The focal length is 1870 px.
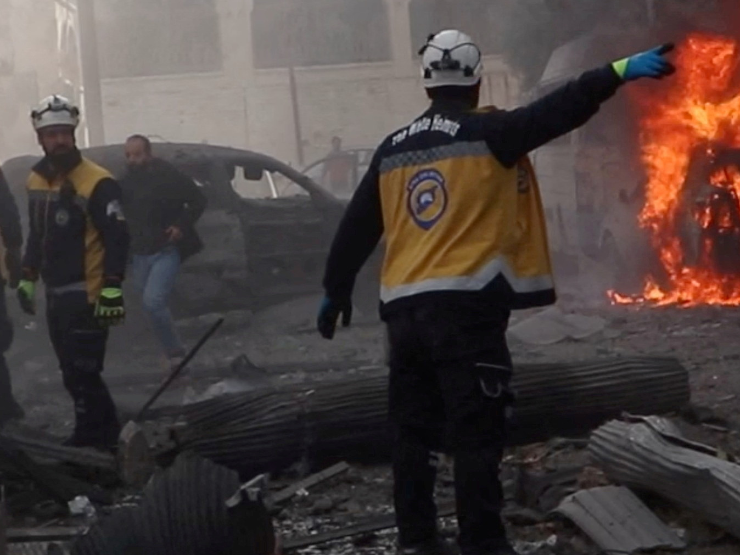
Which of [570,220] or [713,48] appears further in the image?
[570,220]

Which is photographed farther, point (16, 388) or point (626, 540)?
point (16, 388)

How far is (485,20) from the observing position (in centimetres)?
4147

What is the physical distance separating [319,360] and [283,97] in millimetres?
26626

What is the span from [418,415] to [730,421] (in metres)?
2.74

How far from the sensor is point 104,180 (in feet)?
29.9

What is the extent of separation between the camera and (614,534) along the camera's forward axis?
6.42m

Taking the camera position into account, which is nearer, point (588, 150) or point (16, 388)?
point (16, 388)

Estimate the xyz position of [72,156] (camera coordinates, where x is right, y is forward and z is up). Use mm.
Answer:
(-1459, 9142, 593)

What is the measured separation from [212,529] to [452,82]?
1723 mm

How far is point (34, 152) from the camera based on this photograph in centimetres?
3031

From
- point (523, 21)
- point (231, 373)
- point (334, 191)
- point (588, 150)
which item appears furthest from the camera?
point (523, 21)

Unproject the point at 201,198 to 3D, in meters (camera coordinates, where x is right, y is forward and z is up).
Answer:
(-1.01, 11.13, 0.47)

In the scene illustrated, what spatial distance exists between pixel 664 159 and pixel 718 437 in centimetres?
1111

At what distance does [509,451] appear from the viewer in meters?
8.11

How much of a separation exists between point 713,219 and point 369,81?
23.9m

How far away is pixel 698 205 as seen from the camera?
16.7 metres

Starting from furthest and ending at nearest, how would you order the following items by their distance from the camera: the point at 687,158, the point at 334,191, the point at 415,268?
1. the point at 334,191
2. the point at 687,158
3. the point at 415,268

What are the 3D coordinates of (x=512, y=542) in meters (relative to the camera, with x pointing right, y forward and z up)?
(0.52, 6.77, -0.96)

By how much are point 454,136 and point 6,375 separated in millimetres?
4323

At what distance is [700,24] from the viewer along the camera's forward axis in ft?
70.6

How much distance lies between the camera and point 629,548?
248 inches

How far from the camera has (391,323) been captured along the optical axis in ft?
20.6
